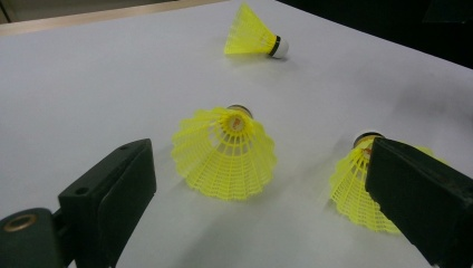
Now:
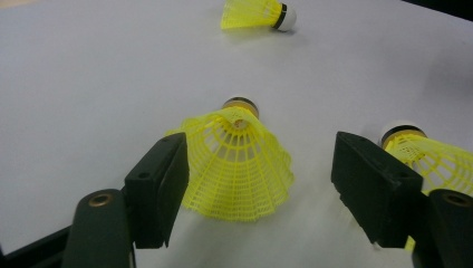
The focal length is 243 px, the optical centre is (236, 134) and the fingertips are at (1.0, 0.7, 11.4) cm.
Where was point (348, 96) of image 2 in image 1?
[330, 110]
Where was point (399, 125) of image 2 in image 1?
[367, 132]
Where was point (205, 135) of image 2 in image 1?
[209, 132]
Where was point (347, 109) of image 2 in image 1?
[328, 121]
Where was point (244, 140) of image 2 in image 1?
[240, 139]
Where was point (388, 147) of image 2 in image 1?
[356, 149]
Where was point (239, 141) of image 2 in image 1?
[235, 140]
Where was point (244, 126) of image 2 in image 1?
[241, 128]
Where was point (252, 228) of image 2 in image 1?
[244, 206]
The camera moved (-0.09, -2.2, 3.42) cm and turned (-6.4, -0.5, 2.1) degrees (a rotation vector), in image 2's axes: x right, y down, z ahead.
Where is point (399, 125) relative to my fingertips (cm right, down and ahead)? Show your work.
In image 1: (367, 132)
Lens distortion: small
Corrected for the turn = (367, 132) rotated by (6.4, 0.5, -2.1) degrees = (370, 100)
Disparity in x = 370 - 399 = -29 px
Pixels from centre = 370 - 236 = 134 px
Depth = (focal length × move right - pixels from centre × move ahead) / disparity = (243 × (-0.09) - 134 × 3.42) / (-29) = (-21.87 - 458.28) / (-29) = -480.15 / (-29) = 16.6 cm
Right of the camera ≈ 11.3 cm
Down from the camera ≈ -0.6 cm
From the fingertips = (right, down, depth) - fingertips = (11.3, -0.6, 16.6) - (1.0, 0.7, 11.4) = (10.3, -1.3, 5.2) cm
Would the fingertips close on that exact spot? no
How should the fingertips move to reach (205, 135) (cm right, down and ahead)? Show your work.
In image 1: (209, 132)
Lens distortion: small
Corrected for the turn = (209, 132) rotated by (6.4, 0.5, -2.1) degrees = (210, 106)
Disparity in y = 106 - 135 = -29 px
Pixels from centre = 106 - 134 = -28 px
Depth = (focal length × move down - pixels from centre × move ahead) / disparity = (243 × (-2.2) - (-28) × 3.42) / (-29) = (-534.6 - (-95.76)) / (-29) = -438.84 / (-29) = 15.1 cm
Right of the camera = (x - centre x) × depth / focal length = (205 - 236) × 15.1 / 243 = -1.9 cm
Down from the camera = (y - centre y) × depth / focal length = (135 - 134) × 15.1 / 243 = 0.1 cm
From the fingertips = (right, down, depth) - fingertips = (-1.9, 0.1, 15.1) - (1.0, 0.7, 11.4) = (-2.9, -0.6, 3.7) cm
Would the fingertips close on that exact spot? no
